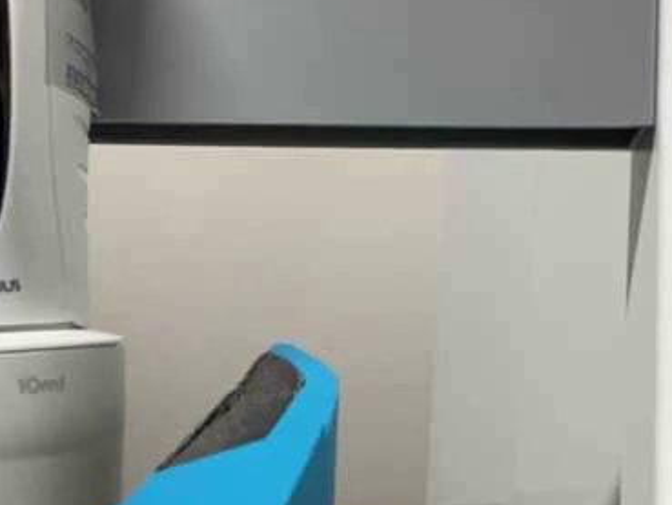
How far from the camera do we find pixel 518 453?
0.34m

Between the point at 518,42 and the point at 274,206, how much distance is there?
2.001 ft

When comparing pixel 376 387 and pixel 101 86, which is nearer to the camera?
pixel 101 86

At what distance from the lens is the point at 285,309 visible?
0.78 metres

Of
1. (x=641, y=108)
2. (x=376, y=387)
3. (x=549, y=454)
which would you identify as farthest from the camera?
(x=376, y=387)

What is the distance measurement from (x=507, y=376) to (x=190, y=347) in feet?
1.66

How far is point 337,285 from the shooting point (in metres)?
0.77

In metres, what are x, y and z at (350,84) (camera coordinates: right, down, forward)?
(0.003, -0.037, 0.177)

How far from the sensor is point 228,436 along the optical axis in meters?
0.10

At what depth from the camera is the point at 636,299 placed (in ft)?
0.56

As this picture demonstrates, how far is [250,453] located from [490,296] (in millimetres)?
307

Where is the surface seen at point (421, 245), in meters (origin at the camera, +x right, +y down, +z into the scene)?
(0.081, -0.007, 0.751)

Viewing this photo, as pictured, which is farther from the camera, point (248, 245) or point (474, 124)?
point (248, 245)

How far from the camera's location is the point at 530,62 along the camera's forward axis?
172mm

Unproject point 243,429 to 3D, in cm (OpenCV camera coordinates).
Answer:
(-1.2, 2.2, 9.7)

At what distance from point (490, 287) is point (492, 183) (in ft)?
0.17

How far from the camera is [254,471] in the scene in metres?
0.09

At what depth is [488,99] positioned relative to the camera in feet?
0.57

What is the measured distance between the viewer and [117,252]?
807 millimetres

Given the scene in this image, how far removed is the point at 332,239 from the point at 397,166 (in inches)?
3.68

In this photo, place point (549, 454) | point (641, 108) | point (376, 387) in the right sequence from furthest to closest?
1. point (376, 387)
2. point (549, 454)
3. point (641, 108)

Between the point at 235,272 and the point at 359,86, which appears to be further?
the point at 235,272

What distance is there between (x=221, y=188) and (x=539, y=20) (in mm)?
631
